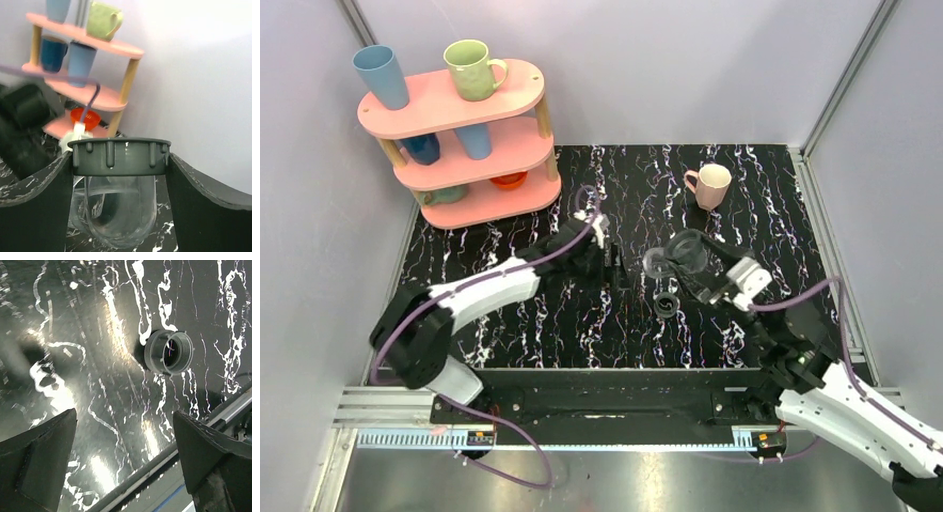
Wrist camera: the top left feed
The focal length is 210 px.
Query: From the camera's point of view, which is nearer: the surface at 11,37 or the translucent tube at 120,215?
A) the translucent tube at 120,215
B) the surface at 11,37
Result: A
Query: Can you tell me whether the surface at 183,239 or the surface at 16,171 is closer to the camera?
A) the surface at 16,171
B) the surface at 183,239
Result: B
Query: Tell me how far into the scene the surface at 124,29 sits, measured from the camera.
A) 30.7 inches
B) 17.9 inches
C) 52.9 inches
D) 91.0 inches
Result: A
